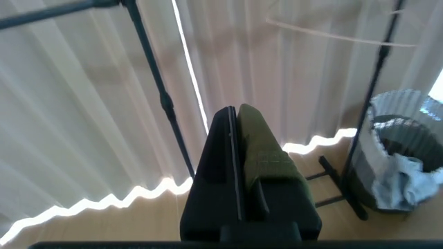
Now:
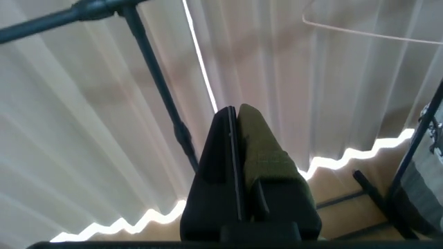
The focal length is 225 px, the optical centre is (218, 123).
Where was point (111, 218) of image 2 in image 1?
[101, 194]
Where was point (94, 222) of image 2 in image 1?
[85, 198]
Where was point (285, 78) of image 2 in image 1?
[257, 69]
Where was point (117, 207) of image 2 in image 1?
[108, 182]
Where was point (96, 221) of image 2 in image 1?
[87, 197]
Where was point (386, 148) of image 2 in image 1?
[347, 137]
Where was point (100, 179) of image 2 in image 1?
[93, 153]
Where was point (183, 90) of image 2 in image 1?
[171, 75]
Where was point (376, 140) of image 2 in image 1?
[339, 129]
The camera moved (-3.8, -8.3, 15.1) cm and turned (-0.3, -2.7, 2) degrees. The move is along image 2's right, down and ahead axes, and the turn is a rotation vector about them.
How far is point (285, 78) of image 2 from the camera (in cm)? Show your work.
Match in image 1: (257, 69)
Lens distortion: small
Without the rotation = (257, 69) rotated by (0.3, 2.7, -2) degrees = (266, 66)
Parallax in x = 266 - 285 = -19 px
Pixels from centre = 266 - 218 = 48 px
Depth = (focal length * move right - pixels from centre * move ahead) / parallax = (225 * (-3.8) - 48 * 15.1) / (-19) = (-855 - 724.8) / (-19) = -1579.8 / (-19) = 83.1 cm
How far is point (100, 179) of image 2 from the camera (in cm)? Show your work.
Match in image 1: (93, 153)
Lens distortion: small
Without the rotation = (93, 153) rotated by (0.3, 2.7, -2) degrees = (108, 155)
Parallax in y = 155 - 179 = -24 px
Pixels from centre = 155 - 123 = 32 px
Depth = (focal length * move down - pixels from centre * move ahead) / parallax = (225 * (-8.3) - 32 * 15.1) / (-24) = (-1867.5 - 483.2) / (-24) = -2350.7 / (-24) = 97.9 cm
